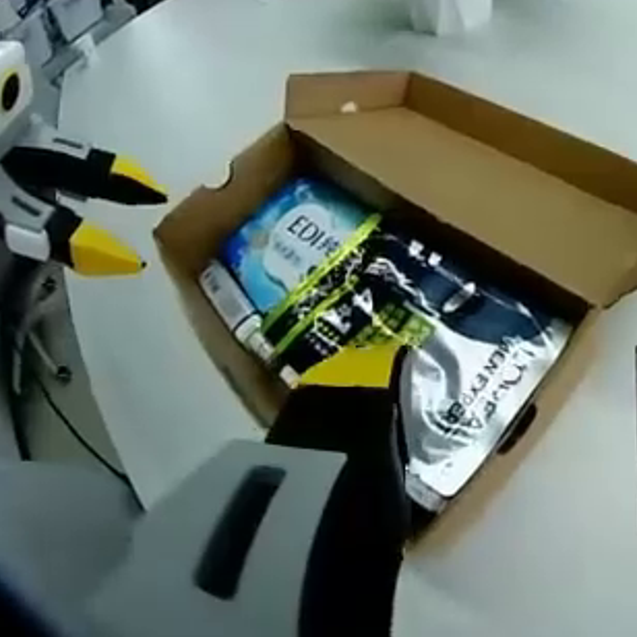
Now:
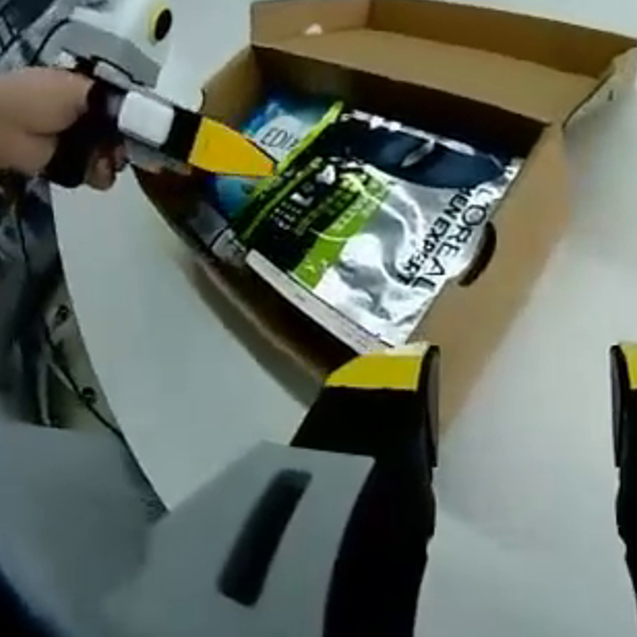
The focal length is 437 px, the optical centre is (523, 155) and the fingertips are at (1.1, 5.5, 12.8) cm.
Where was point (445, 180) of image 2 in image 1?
[486, 334]
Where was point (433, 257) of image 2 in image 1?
[471, 411]
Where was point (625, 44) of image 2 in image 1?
out of view
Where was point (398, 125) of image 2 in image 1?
[438, 258]
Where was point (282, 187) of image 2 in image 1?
[317, 303]
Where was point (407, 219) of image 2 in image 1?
[447, 368]
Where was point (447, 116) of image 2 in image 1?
[491, 268]
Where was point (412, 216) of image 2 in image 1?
[452, 366]
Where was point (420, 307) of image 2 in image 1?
[458, 457]
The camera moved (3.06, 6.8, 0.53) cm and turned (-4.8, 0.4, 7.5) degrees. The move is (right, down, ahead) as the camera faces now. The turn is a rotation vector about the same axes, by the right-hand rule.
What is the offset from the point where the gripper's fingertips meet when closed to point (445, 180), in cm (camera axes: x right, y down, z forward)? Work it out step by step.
Match in image 1: (486, 334)
Lens distortion: too large to triangulate
Depth: about 22.8 cm
Right of the camera = (x - centre x) * depth / focal length = (445 - 523) * 22.8 / 437 = -4.1 cm
Down from the camera = (y - centre y) * depth / focal length = (180 - 155) * 22.8 / 437 = 1.3 cm
From the fingertips = (right, down, depth) - fingertips = (-4.1, 1.3, 22.8) - (1.1, 5.5, 12.8) = (-5.2, -4.2, 10.0) cm
If I closed now, would that point be between the fingertips? no
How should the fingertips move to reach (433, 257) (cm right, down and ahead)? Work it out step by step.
Match in image 1: (471, 411)
Lens distortion: too large to triangulate
Depth: about 19.7 cm
Right of the camera: about -4.2 cm
Down from the camera: about 4.8 cm
From the fingertips = (right, down, depth) - fingertips = (-4.2, 4.8, 19.7) - (1.1, 5.5, 12.8) = (-5.3, -0.7, 6.9) cm
If I closed now, would that point be between the fingertips? no
